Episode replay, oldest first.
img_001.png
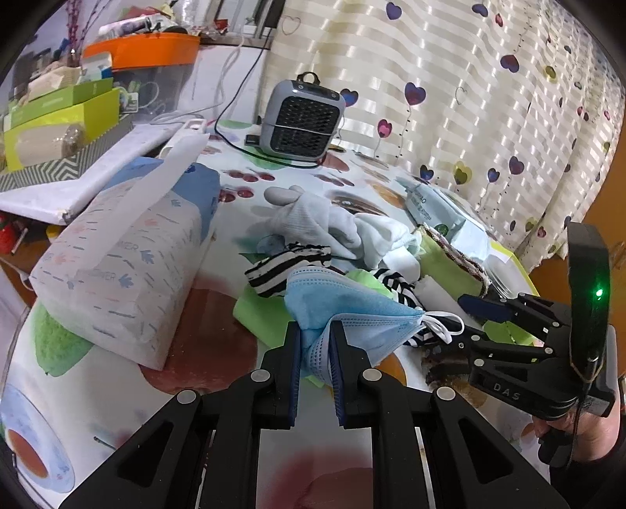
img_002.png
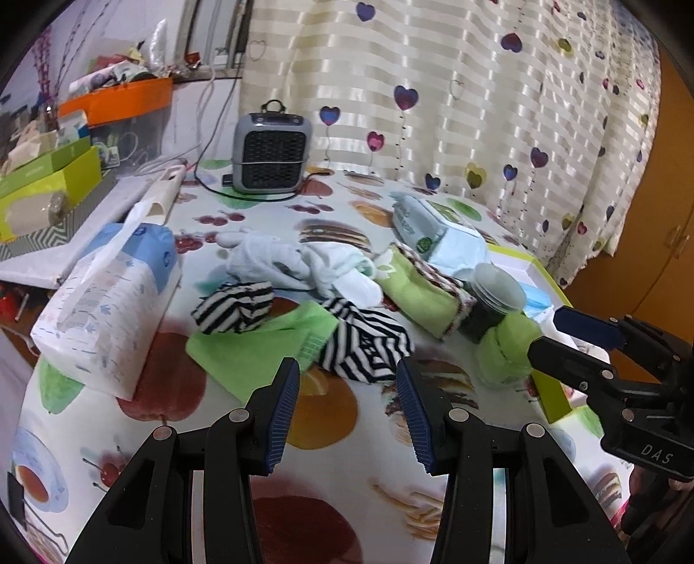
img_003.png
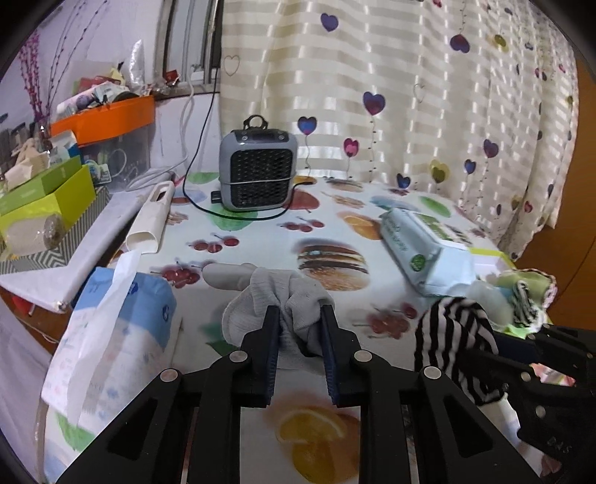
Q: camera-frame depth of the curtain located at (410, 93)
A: 413 millimeters
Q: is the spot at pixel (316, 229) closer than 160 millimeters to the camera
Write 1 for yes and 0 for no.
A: 0
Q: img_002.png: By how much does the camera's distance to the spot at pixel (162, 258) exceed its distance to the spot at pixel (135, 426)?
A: 54 millimeters
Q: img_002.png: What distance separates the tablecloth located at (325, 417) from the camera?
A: 174 millimeters
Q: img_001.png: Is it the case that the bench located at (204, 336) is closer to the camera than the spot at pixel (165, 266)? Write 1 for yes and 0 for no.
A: 0
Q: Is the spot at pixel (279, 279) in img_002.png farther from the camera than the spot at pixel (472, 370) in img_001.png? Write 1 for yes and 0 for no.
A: 1
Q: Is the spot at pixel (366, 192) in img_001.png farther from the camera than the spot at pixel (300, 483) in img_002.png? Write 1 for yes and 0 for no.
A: 1
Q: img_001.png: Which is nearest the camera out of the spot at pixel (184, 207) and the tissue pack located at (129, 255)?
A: The tissue pack located at (129, 255)
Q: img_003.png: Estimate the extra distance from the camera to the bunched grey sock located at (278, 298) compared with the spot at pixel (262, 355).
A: 37 millimeters
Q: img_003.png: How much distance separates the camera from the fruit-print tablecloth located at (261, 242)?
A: 310 millimeters
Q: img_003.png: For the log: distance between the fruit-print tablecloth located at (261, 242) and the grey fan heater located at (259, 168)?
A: 109 millimeters
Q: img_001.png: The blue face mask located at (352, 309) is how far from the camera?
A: 125 millimeters
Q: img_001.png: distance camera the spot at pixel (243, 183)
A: 279 millimeters
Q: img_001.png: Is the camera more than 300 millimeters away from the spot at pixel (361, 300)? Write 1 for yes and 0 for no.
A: 0
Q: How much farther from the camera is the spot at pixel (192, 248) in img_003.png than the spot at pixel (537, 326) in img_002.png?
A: 79 millimeters
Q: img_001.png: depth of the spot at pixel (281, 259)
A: 149 millimeters
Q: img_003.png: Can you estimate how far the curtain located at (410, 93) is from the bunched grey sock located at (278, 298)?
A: 585 millimeters
